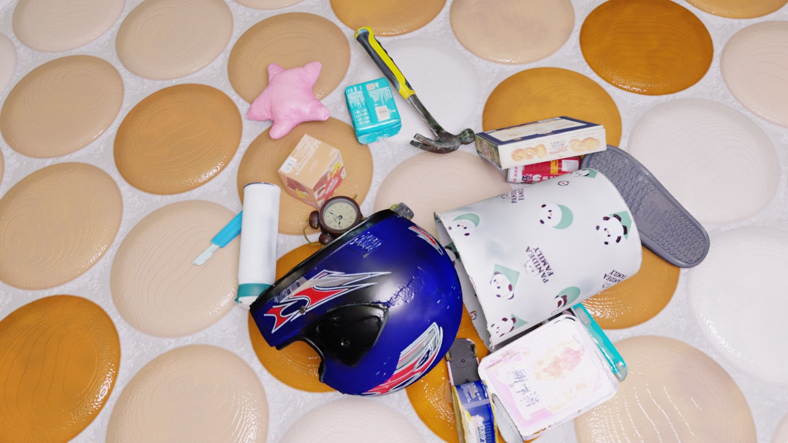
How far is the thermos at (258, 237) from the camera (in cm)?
100.3
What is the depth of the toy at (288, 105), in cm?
114.3
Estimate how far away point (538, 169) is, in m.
1.018
